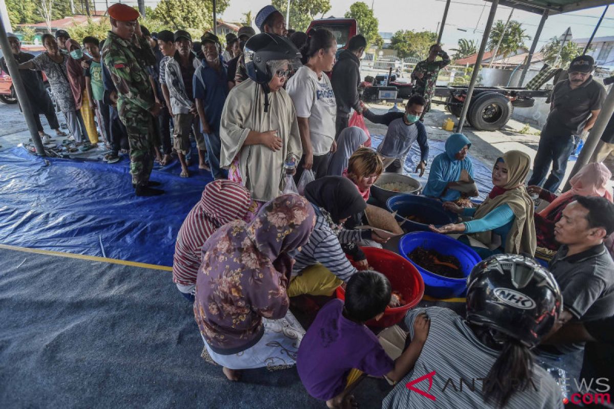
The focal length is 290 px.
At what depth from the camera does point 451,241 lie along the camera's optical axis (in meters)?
2.40

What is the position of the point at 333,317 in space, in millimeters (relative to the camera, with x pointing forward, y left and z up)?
(1348, -121, -520)

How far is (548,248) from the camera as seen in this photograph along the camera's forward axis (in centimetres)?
262

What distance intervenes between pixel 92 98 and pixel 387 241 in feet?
17.4

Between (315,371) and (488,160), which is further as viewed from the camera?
(488,160)

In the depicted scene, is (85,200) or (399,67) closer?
(85,200)

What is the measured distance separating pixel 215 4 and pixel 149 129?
7.66m

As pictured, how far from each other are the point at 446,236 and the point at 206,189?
1916 mm

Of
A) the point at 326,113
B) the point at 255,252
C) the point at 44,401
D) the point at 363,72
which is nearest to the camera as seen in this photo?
the point at 255,252

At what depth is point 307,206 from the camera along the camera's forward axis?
1313mm

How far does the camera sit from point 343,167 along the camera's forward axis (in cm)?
333

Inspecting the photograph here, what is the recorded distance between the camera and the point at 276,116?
233 cm

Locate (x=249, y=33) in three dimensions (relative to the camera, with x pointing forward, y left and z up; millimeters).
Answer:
(5289, 1042, 3088)

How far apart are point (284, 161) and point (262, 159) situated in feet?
0.78

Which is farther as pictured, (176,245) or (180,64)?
(180,64)

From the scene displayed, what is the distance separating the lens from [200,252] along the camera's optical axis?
5.55 feet

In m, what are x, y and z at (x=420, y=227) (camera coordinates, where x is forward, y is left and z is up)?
(2.60, -1.01, -0.20)

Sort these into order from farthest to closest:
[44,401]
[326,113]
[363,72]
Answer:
[363,72] > [326,113] > [44,401]

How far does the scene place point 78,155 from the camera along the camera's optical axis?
469cm

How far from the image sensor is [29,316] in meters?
2.01

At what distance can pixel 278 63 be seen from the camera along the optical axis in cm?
207

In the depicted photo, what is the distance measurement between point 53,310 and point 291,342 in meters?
1.72

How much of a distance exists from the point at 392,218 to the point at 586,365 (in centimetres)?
149
